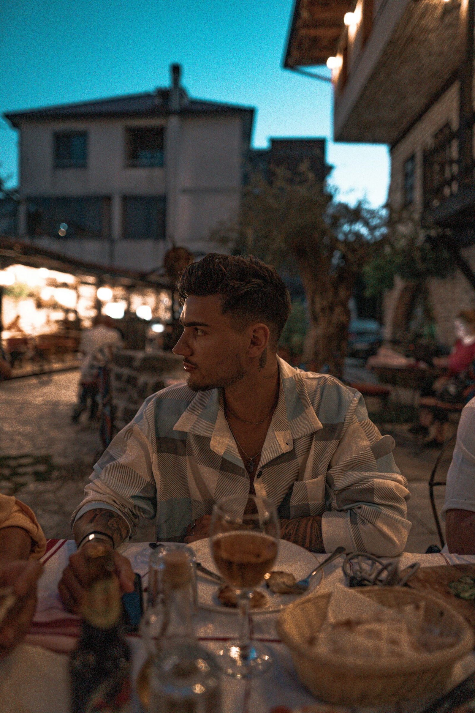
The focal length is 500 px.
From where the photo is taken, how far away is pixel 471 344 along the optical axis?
22.6 feet

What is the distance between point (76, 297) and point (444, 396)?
1625 cm

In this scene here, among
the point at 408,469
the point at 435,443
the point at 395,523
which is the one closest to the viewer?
the point at 395,523

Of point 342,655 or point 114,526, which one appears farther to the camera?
point 114,526

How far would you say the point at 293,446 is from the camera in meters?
1.83

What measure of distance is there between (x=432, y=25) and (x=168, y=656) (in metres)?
10.3

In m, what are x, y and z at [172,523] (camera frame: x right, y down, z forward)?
(-0.24, 0.62, 1.84)

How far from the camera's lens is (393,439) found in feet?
5.73

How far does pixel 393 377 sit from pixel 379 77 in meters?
6.11

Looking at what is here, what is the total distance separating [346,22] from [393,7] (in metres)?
3.63

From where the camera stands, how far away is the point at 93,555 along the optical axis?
1.04m

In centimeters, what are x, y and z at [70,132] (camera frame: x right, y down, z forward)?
(-776, -1037, 2295)

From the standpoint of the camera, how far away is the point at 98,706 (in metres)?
0.76

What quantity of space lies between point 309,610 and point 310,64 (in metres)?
16.0

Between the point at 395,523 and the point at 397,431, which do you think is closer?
the point at 395,523

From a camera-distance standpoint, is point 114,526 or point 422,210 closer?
point 114,526

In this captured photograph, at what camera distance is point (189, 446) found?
6.07ft

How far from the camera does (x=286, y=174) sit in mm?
9570

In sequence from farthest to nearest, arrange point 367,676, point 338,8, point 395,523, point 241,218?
point 338,8 → point 241,218 → point 395,523 → point 367,676

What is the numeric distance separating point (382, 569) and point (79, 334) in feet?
61.6

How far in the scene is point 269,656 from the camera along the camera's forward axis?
0.96m

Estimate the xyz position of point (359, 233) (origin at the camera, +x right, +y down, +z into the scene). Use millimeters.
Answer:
(2077, -2087, 8398)

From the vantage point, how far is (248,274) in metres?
1.90
